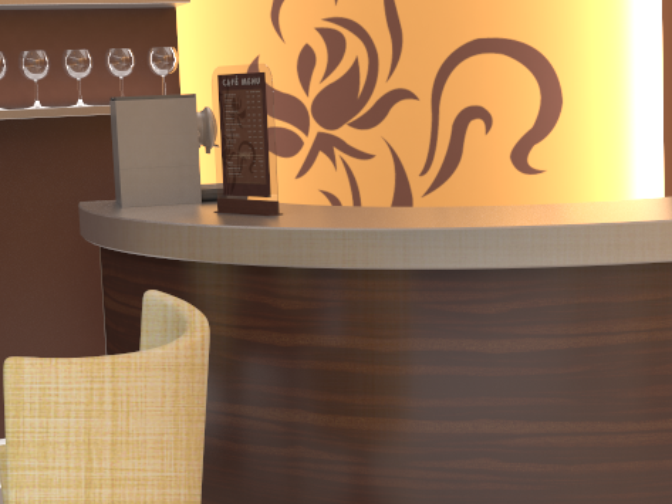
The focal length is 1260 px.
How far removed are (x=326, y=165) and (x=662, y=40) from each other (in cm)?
168

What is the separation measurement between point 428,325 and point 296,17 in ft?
10.7

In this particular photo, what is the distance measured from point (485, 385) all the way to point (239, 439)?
714 mm

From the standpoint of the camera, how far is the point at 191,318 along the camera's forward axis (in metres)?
2.55

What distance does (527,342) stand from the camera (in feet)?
9.97

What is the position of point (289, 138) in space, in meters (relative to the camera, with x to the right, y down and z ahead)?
(-0.23, -0.55, 6.09)

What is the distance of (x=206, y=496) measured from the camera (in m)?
3.49

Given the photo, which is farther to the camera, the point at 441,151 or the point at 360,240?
the point at 441,151

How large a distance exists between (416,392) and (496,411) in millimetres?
199

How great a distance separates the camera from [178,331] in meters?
2.61

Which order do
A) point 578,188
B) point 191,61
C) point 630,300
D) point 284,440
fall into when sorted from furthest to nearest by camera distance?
point 578,188 > point 191,61 > point 284,440 > point 630,300

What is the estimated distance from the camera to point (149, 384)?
223 centimetres

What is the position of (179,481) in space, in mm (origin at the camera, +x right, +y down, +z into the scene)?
(-291, 429, 2354)

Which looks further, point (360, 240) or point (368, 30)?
point (368, 30)

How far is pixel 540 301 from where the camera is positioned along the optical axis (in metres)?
3.02

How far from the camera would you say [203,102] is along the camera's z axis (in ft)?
19.7

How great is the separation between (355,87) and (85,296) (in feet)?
5.82

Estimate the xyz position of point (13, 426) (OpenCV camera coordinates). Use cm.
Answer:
(-53, 29, 209)

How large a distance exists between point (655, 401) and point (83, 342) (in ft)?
9.10

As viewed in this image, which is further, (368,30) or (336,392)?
(368,30)

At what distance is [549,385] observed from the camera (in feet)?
10.00

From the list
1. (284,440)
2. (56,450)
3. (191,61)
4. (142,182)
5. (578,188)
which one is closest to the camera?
(56,450)

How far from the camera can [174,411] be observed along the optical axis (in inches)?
90.7
